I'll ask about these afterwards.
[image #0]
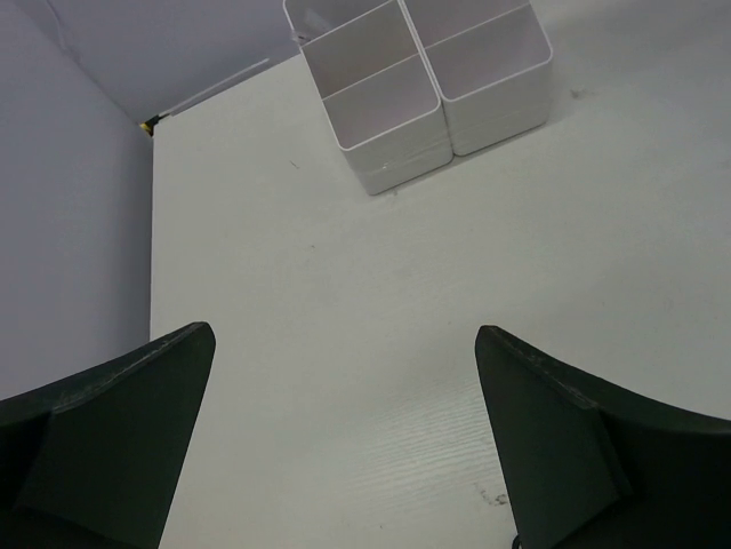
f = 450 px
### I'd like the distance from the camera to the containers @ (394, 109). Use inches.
16.0

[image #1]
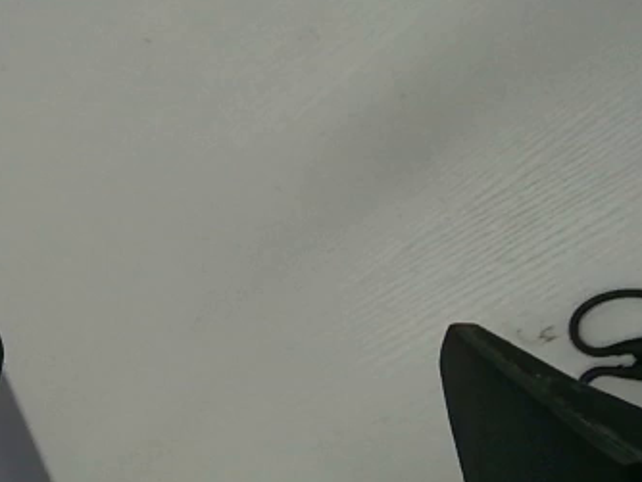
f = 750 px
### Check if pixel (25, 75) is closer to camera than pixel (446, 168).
No

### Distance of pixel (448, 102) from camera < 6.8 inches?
No

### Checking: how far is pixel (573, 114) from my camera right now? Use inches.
13.8

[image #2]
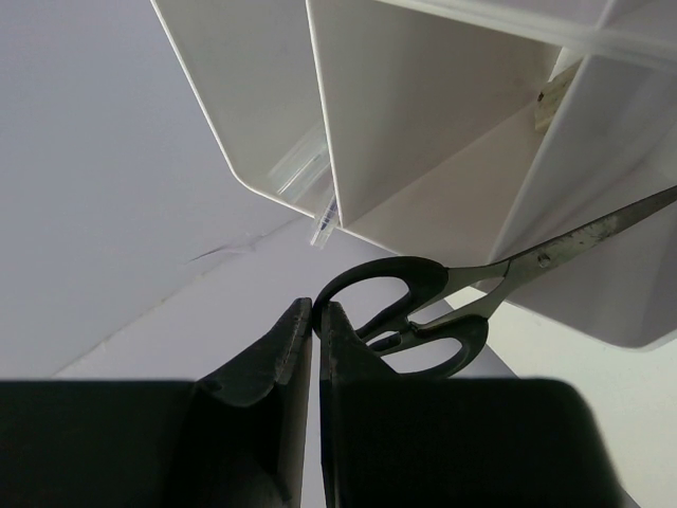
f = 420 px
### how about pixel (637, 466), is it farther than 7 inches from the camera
Yes

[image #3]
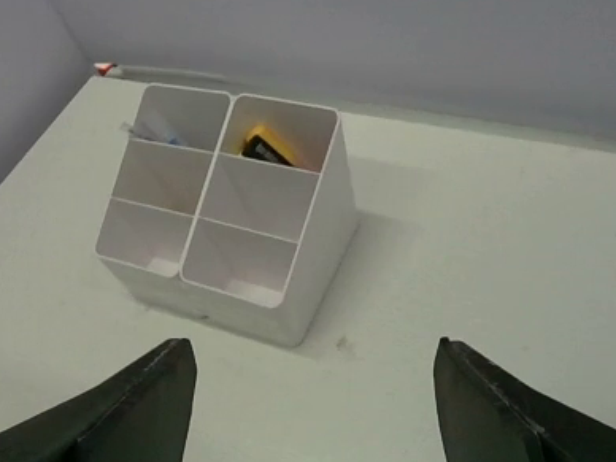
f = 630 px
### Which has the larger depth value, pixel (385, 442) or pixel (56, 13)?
pixel (56, 13)

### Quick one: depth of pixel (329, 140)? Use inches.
20.3

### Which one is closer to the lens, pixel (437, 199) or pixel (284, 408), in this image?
pixel (284, 408)

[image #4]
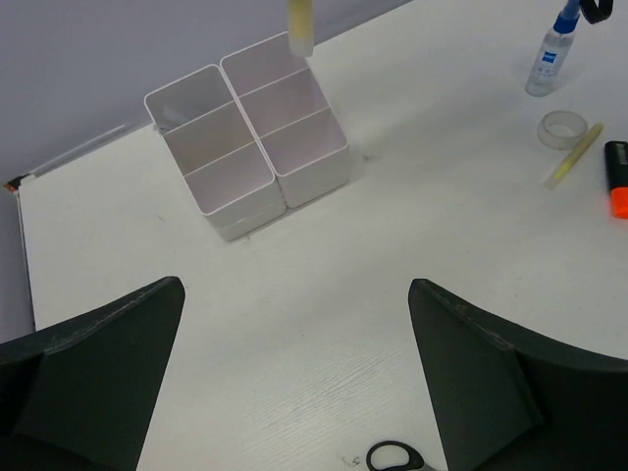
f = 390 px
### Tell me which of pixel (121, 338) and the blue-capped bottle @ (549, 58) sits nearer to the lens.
pixel (121, 338)

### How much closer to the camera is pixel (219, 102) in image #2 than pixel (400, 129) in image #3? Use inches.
19.9

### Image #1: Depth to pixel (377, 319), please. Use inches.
14.9

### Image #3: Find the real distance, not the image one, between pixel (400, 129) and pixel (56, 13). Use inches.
18.9

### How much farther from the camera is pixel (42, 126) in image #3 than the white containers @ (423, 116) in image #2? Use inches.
26.9

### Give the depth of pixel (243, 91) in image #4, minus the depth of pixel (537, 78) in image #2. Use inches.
12.5

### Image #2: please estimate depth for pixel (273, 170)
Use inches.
6.1

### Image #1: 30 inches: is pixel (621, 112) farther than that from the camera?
No

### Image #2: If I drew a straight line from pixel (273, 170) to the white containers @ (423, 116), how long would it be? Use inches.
2.3

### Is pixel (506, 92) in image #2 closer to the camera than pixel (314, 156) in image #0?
Yes

